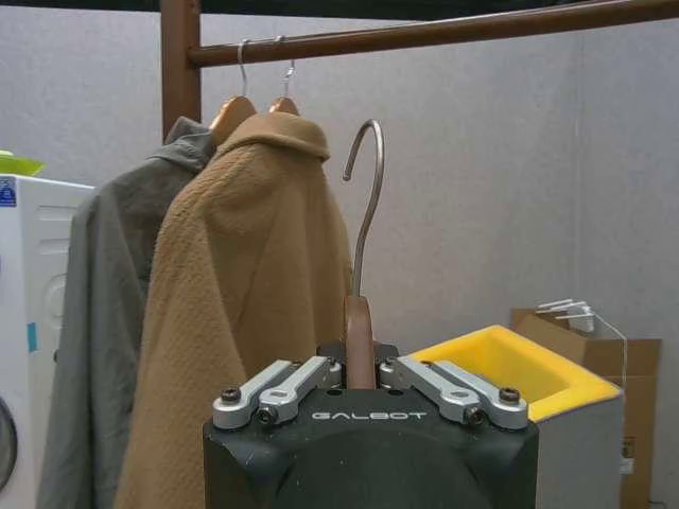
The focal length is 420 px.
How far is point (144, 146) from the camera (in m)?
1.961
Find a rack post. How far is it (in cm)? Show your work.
Location: (187, 18)
Opposite edges: (162, 68), (198, 68)
Size in the image = 198 - 162 = 36 px
True size ≈ 4.3 cm
Depth = focal length * true size / size in the image = 420 * 4.3 / 36 = 50.2 cm
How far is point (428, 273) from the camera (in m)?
2.089
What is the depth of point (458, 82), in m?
2.022
